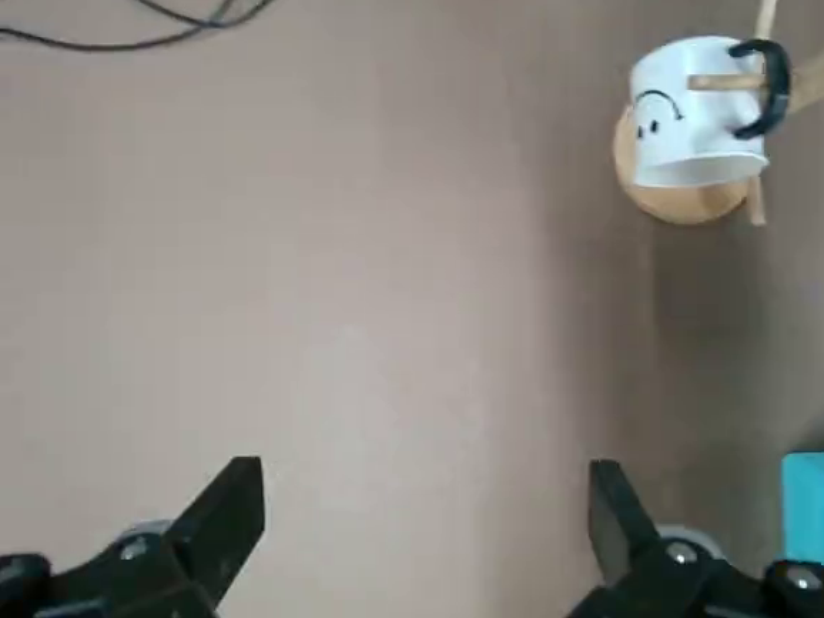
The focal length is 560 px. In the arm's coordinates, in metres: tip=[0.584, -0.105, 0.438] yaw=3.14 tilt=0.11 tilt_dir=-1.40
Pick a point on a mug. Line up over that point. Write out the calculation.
Mug: pixel (699, 136)
Spot straight below the gripper: (465, 327)
Gap right in the picture ≈ 0.165 m
Gap up in the picture ≈ 0.150 m
Picture right, in the arm's axes = (cos(yaw), sin(yaw)) = (cos(3.14), sin(3.14)) = (-1.000, 0.002)
Picture up, in the arm's axes = (-sin(yaw), cos(yaw)) = (-0.002, -1.000)
Move = gap right × picture right + gap up × picture up = 0.165 × (-1.000, 0.002) + 0.150 × (-0.002, -1.000) = (-0.165, -0.150) m
Target = tip + move = (0.584, -0.105) + (-0.165, -0.150) = (0.419, -0.255) m
Length of the move = √((-0.165)² + (-0.150)²) = 0.223 m
Lined up to begin with (within 0.02 m)? 0.223 ≥ 0.02, so no
